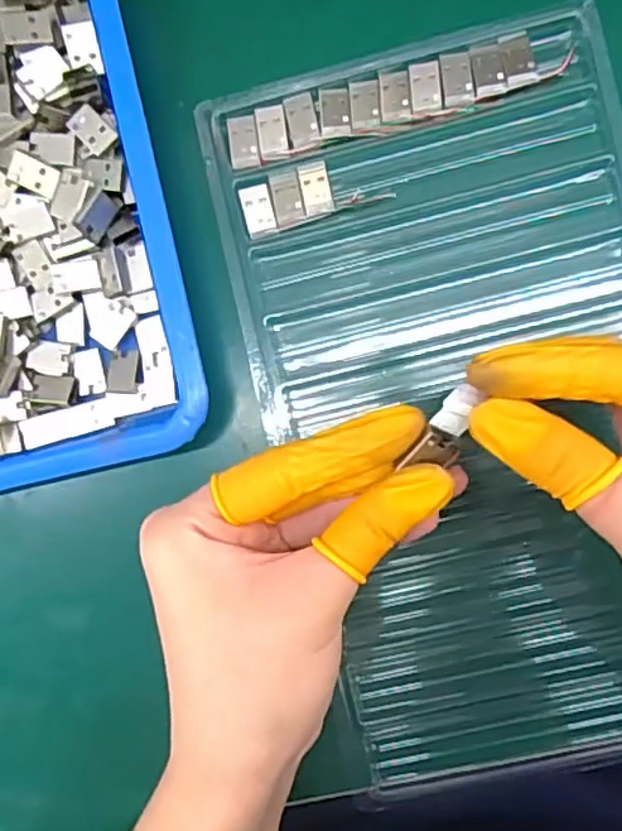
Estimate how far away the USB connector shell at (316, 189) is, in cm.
28.3
